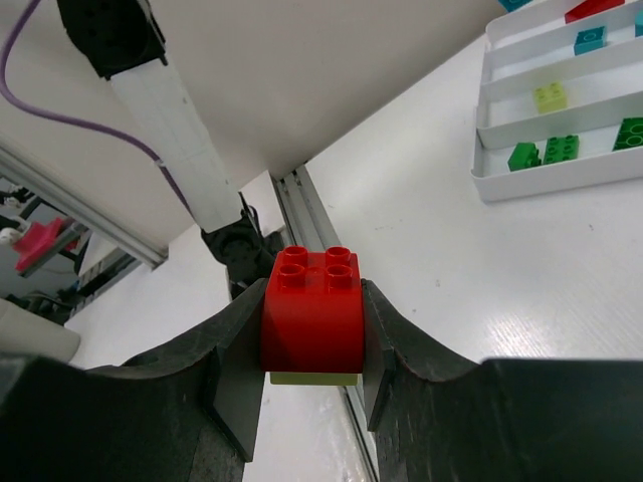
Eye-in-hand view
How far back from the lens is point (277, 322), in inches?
About 4.7 inches
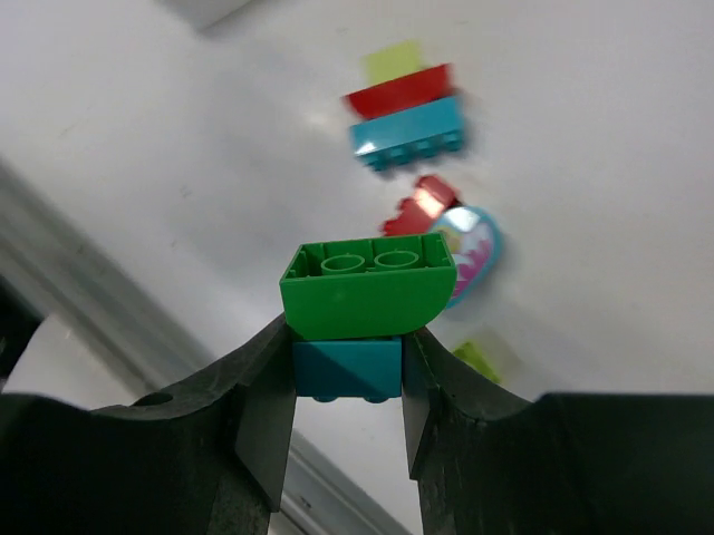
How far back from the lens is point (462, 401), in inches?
About 2.9 inches
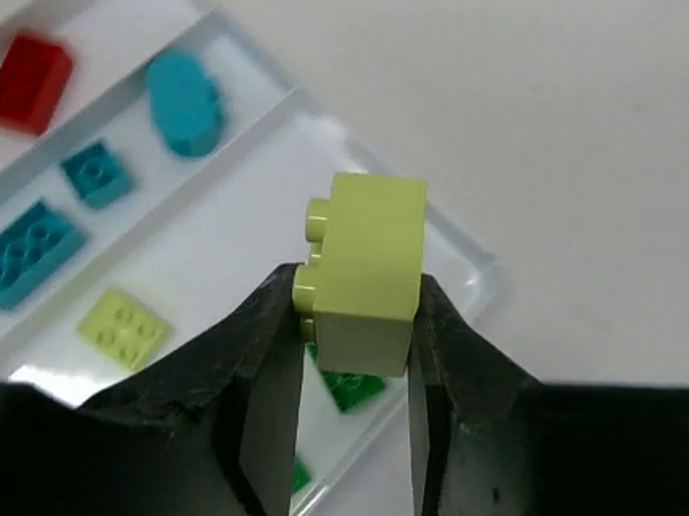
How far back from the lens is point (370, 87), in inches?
About 17.5 inches
